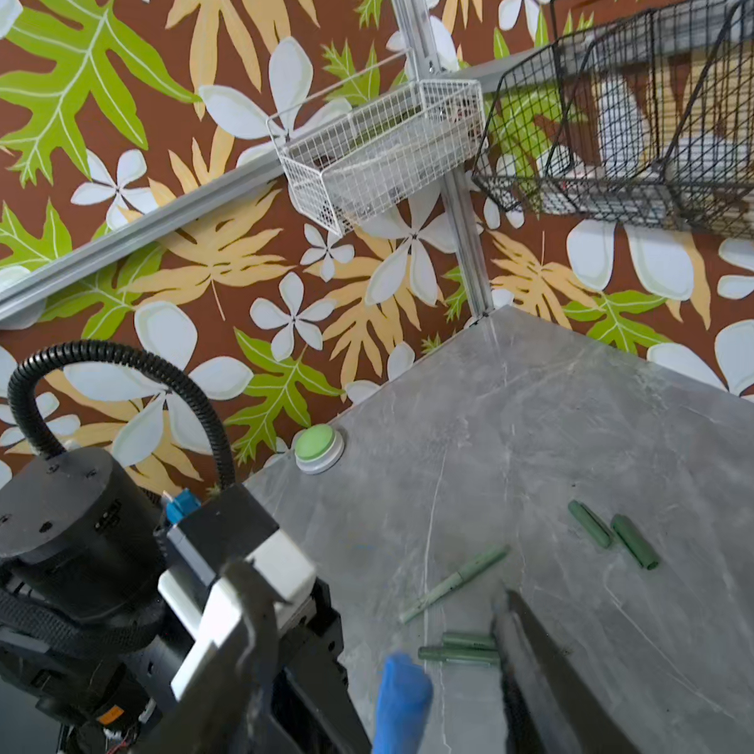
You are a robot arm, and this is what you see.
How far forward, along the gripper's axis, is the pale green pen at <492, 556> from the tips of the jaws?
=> Estimated 11.1 inches.
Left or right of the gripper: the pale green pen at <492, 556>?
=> Right!
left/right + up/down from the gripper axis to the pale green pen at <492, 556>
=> You'd move 5.2 inches to the right and 11.9 inches down.
